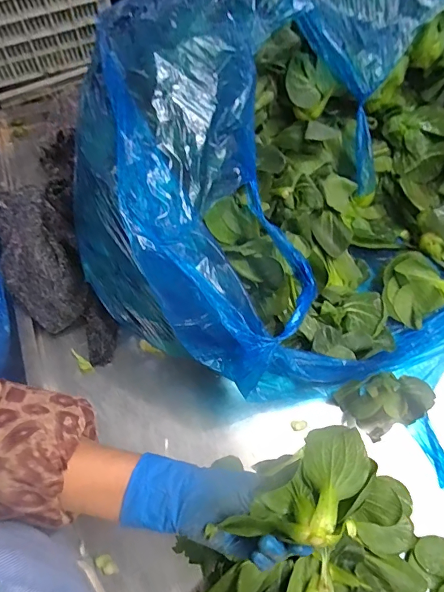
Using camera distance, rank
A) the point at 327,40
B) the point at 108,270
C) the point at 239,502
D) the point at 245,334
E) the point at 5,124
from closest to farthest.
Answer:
1. the point at 239,502
2. the point at 245,334
3. the point at 108,270
4. the point at 327,40
5. the point at 5,124

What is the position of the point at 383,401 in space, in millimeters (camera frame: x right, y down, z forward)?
(185, 127, 463)

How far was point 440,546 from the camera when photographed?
427 mm

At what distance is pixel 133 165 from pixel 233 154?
3.58 inches

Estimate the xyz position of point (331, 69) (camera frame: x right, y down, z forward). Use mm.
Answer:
(124, -238, 539)

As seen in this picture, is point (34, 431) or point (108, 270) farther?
point (108, 270)

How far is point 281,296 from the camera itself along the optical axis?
0.507 metres

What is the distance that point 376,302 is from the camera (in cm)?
53.5

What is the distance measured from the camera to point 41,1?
123.4 cm

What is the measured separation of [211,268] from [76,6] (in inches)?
46.23

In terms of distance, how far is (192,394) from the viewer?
0.535 m

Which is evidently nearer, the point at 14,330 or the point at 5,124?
the point at 14,330

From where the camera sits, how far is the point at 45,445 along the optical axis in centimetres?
30.6

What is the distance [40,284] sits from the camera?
55.3cm

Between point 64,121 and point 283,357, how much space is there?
0.504 metres

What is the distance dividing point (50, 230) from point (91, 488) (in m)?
0.369

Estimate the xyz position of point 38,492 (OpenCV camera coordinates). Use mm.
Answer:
(-140, 152, 295)

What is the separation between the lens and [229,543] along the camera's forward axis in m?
0.300

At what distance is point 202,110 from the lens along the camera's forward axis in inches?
17.08

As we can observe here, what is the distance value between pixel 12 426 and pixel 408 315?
1.560ft

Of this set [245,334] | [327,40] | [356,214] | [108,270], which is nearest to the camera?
[245,334]

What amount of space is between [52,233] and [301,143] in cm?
33.0
